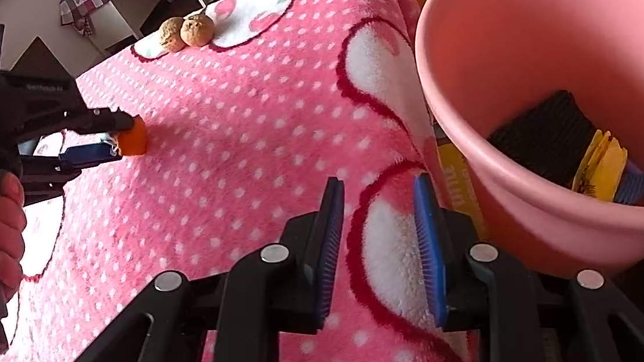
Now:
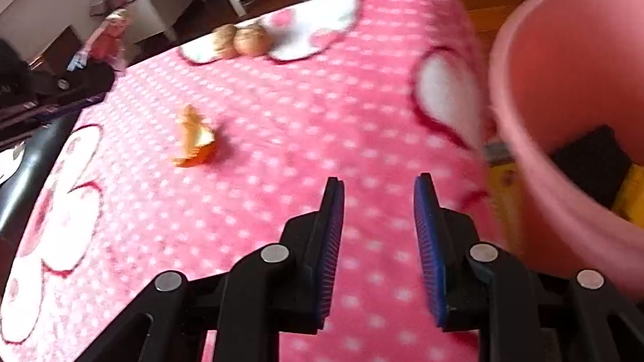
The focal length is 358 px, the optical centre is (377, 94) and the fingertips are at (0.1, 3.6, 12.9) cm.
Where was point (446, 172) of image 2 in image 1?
[370, 144]
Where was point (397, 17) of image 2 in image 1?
out of view
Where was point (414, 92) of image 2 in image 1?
[343, 66]
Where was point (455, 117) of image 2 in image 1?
[382, 87]
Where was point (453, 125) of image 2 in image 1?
[378, 96]
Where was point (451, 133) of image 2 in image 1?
[376, 104]
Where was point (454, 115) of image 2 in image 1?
[381, 85]
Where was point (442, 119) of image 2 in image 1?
[369, 90]
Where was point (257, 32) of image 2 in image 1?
[199, 22]
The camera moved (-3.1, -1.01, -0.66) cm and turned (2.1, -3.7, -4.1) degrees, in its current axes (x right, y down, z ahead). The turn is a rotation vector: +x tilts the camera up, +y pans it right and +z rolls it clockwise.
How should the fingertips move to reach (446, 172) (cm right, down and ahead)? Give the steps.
Same point in image 1: (370, 144)
Lens distortion: small
With the camera's turn undone = (370, 144) rotated by (-2.1, 3.7, 4.1) degrees = (389, 158)
Disparity in x = 389 - 446 = -57 px
Pixels from centre = 389 - 377 = 12 px
Depth = (focal length * move right - pixels from centre * move ahead) / disparity = (358 * (-3.1) - 12 * (-0.66)) / (-57) = (-1109.8 - (-7.92)) / (-57) = -1101.88 / (-57) = 19.3 cm
Right of the camera = (x - centre x) * depth / focal length = (446 - 377) * 19.3 / 358 = 3.7 cm
Down from the camera = (y - centre y) * depth / focal length = (172 - 94) * 19.3 / 358 = 4.2 cm
Offset = (right, down, depth) - fingertips = (3.7, 4.2, 19.3) - (0.1, 3.6, 12.9) = (3.6, 0.6, 6.4) cm
Would closing now pinch that exact spot? no
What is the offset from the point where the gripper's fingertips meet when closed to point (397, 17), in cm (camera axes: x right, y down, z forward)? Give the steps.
Same point in image 1: out of view, so can't triangulate
Depth by eye: about 31.4 cm
Right of the camera: about 1.8 cm
Down from the camera: about -6.9 cm
Offset = (right, down, depth) - fingertips = (1.8, -6.9, 31.4) - (0.1, 3.6, 12.9) = (1.7, -10.5, 18.5) cm
Would closing now pinch that exact spot? no
